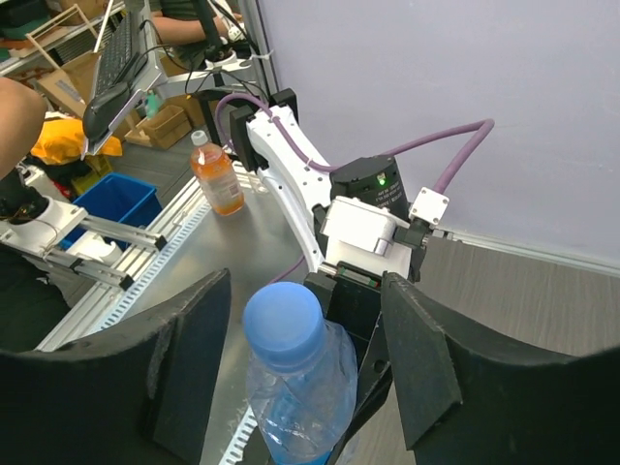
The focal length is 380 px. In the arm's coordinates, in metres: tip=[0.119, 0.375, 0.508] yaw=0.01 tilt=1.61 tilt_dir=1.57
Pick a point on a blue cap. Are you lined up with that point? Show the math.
Blue cap: at (283, 315)
Where the gripper would land, going straight down: (306, 289)
Gap right in the picture ≈ -0.009 m
Gap up in the picture ≈ -0.012 m
Picture right, in the arm's axes = (cos(yaw), sin(yaw)) = (cos(0.01), sin(0.01)) = (1.000, 0.010)
Picture up, in the arm's axes = (-sin(yaw), cos(yaw)) = (-0.010, 1.000)
Move = gap right · picture right + gap up · picture up = -0.009 · (1.000, 0.010) + (-0.012) · (-0.010, 1.000) = (-0.009, -0.012) m
Goal = tip + move = (0.119, 0.375) + (-0.009, -0.012) = (0.110, 0.363) m
Length of the move = √((-0.009)² + (-0.012)²) = 0.015 m
Lined up (within 0.02 m)? 0.015 < 0.02, so yes
